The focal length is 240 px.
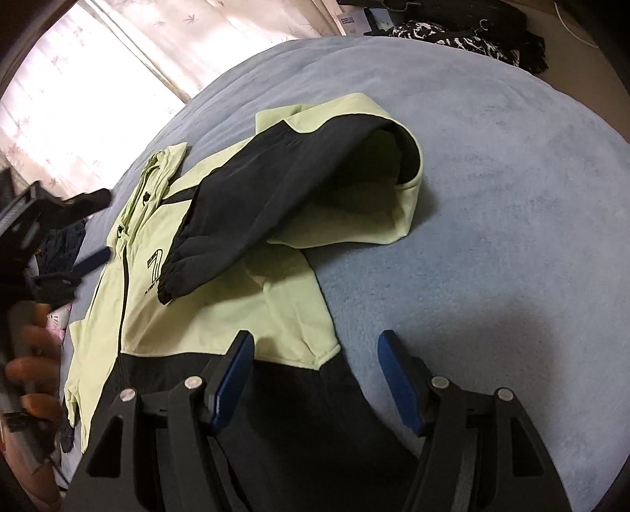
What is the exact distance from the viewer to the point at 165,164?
42.7 cm

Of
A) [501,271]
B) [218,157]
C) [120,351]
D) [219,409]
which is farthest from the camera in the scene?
[218,157]

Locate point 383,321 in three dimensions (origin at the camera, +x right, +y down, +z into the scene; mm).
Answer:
(34, 26, 116)

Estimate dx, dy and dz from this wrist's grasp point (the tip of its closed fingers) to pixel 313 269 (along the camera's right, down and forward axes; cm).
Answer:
(-0.3, -3.7, 2.0)

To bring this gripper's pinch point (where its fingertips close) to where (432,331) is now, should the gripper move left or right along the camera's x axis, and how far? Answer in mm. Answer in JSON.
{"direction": "right", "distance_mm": 54}

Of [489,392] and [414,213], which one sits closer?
[489,392]

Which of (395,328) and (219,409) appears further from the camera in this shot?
(395,328)

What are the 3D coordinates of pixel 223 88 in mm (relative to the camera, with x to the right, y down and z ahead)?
(-323, -633, 615)

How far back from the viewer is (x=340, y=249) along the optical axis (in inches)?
5.76

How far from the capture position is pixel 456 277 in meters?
0.11

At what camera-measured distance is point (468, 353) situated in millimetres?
90

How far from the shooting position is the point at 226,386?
75 mm

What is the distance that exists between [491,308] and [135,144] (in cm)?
150.7

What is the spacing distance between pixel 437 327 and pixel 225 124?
481 millimetres

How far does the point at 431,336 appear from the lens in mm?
102

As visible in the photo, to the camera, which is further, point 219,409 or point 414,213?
point 414,213

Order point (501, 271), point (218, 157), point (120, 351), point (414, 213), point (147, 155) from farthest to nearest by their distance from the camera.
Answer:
point (147, 155), point (218, 157), point (120, 351), point (414, 213), point (501, 271)

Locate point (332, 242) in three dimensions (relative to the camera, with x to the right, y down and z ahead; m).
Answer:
(0.009, -0.016, 0.140)

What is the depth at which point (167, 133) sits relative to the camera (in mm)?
677

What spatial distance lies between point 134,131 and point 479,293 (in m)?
1.49

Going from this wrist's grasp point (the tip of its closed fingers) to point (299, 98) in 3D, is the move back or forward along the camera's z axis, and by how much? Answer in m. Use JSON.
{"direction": "forward", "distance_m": 0.167}

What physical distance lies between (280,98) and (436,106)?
0.28 m

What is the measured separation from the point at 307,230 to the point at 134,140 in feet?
4.59

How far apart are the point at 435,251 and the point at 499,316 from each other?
49 millimetres

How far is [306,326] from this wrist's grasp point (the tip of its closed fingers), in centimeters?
0.8

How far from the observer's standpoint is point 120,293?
29.2 centimetres

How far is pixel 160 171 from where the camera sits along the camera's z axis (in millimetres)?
419
